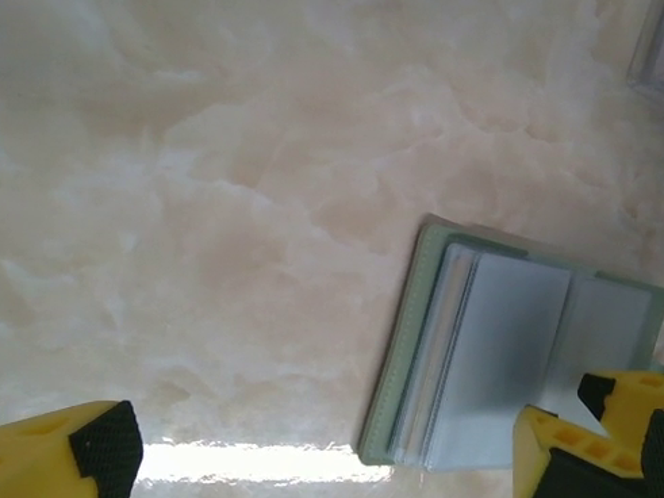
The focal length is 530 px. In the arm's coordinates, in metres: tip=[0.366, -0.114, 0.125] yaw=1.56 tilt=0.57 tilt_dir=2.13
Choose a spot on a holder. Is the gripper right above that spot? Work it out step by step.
Holder: pixel (505, 341)
Spot straight below the gripper: (244, 287)
Gap right in the picture ≈ 0.111 m
Gap up in the picture ≈ -0.036 m
Picture right, in the arm's axes = (cos(yaw), sin(yaw)) = (cos(1.56), sin(1.56)) = (0.011, 1.000)
Picture up, in the arm's axes = (-sin(yaw), cos(yaw)) = (-1.000, 0.011)
Move = gap right × picture right + gap up × picture up = 0.111 × (0.011, 1.000) + (-0.036) × (-1.000, 0.011) = (0.037, 0.111) m
Goal = tip + move = (0.366, -0.114) + (0.037, 0.111) = (0.403, -0.003) m
Length of the move = √(0.037² + 0.111²) = 0.117 m
Lined up (within 0.02 m)? 0.117 ≥ 0.02, so no
